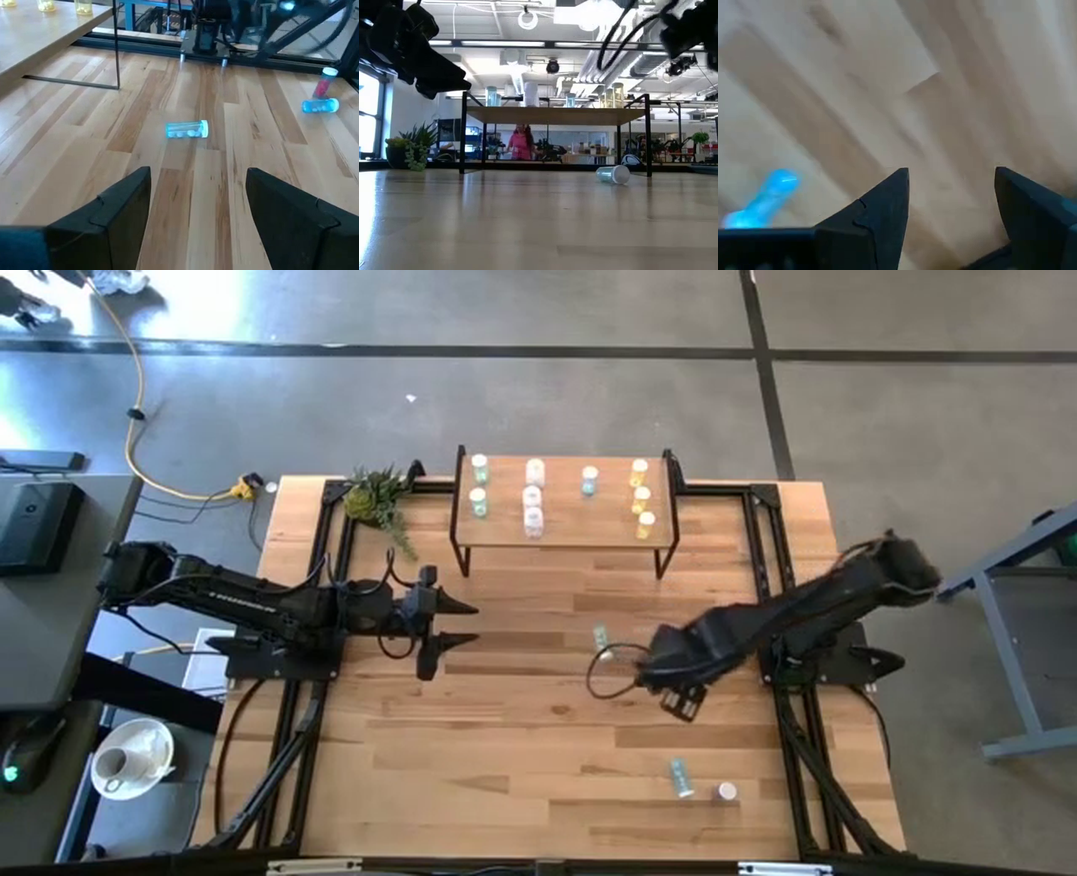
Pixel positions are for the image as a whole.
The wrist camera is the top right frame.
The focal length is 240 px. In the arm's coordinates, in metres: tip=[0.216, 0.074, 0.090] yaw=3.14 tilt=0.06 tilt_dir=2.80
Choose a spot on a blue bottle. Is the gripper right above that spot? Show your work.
Blue bottle: pixel (763, 202)
Spot straight below the gripper: (939, 111)
Gap right in the image ≈ -0.155 m
Gap up in the image ≈ -0.075 m
Image right, in the arm's axes = (cos(yaw), sin(yaw)) = (cos(3.14), sin(3.14)) = (-1.000, 0.002)
Image up, in the arm's axes = (-sin(yaw), cos(yaw)) = (-0.002, -1.000)
Move = gap right × image right + gap up × image up = -0.155 × (-1.000, 0.002) + (-0.075) × (-0.002, -1.000) = (0.155, 0.075) m
New position = tip + move = (0.216, 0.074) + (0.155, 0.075) = (0.371, 0.149) m
Length of the move = √(0.155² + 0.075²) = 0.172 m
Lined up (within 0.02 m)? 0.172 ≥ 0.02, so no
